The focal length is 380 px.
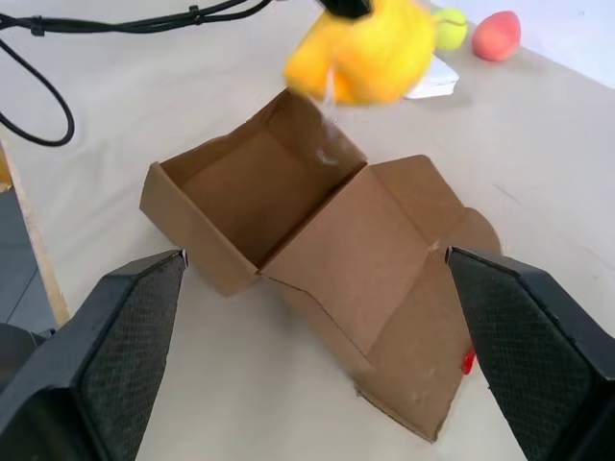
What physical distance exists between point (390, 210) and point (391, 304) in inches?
2.93

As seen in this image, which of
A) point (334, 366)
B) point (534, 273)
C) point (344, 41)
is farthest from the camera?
point (334, 366)

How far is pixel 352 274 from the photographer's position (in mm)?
249

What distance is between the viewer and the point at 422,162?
283mm

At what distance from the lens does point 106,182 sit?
31.1cm

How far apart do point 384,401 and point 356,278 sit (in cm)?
7.7

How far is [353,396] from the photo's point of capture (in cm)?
23.8

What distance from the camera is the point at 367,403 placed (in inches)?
9.27

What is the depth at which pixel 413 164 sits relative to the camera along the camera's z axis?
28.5 centimetres

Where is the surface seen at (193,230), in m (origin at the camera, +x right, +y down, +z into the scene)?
(-0.059, 0.000, 0.206)

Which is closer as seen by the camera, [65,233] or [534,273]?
[534,273]

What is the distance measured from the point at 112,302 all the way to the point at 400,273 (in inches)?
9.49

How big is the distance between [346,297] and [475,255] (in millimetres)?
154

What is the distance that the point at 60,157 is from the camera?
0.322 m

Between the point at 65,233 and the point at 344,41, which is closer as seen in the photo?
the point at 344,41

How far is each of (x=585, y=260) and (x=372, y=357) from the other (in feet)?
0.795

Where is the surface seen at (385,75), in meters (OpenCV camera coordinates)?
(0.041, -0.076, 0.185)

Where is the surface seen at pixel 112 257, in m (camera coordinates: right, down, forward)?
(-0.134, 0.020, 0.268)

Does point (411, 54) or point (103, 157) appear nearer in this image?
point (411, 54)

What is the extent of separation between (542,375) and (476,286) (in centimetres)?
2.7

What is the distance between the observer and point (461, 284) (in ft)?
0.318

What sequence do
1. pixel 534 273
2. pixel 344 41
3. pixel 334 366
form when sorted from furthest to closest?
1. pixel 334 366
2. pixel 344 41
3. pixel 534 273

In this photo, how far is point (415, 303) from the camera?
0.275 m
